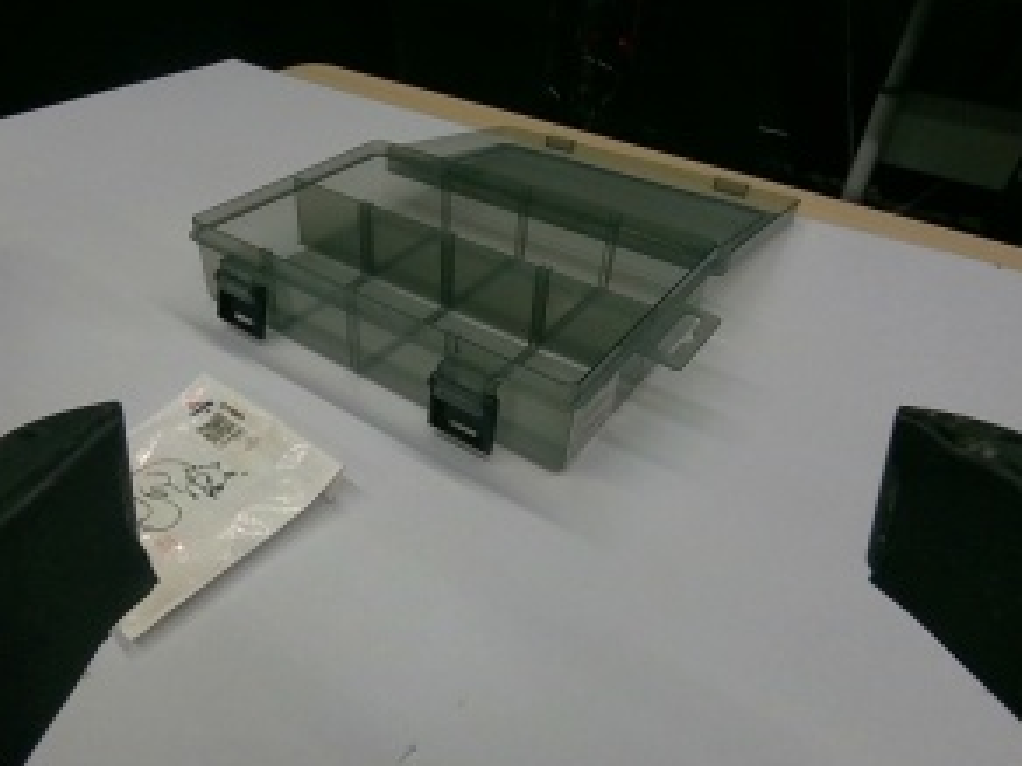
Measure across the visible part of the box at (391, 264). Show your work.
Physical size ≈ 22.2 cm
Endpoints: (198, 218), (705, 339)
Size in pixels = √((705 − 198)² + (339 − 218)²) = 521 px
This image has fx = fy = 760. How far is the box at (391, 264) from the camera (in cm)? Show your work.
Distance = focal length × physical size / size in pixels = 760 × 22.2 / 521 = 32.4 cm
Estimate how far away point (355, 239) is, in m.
0.372
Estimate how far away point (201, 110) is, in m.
0.569
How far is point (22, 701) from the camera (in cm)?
6.4
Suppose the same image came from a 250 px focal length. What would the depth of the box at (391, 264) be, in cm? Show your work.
Distance = focal length × physical size / size in pixels = 250 × 22.2 / 521 = 10.7 cm
